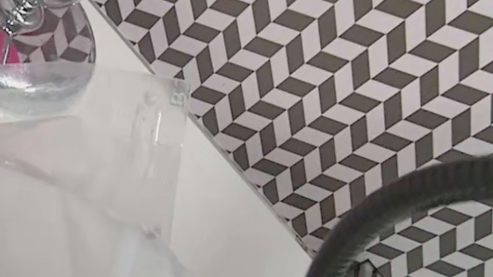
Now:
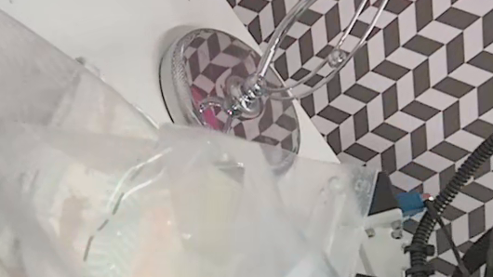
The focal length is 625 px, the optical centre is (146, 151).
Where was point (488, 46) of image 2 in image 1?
out of view
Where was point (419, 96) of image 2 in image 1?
out of view
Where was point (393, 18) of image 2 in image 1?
out of view
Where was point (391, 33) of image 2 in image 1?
out of view
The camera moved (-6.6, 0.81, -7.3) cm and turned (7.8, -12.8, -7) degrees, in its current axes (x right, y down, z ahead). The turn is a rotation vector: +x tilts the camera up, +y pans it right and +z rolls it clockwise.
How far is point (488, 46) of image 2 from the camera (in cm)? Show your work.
Same point in image 1: out of view, so can't triangulate
Depth by eye: about 60.5 cm
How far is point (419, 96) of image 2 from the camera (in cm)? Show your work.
Same point in image 1: out of view, so can't triangulate
Depth by eye: about 66.0 cm
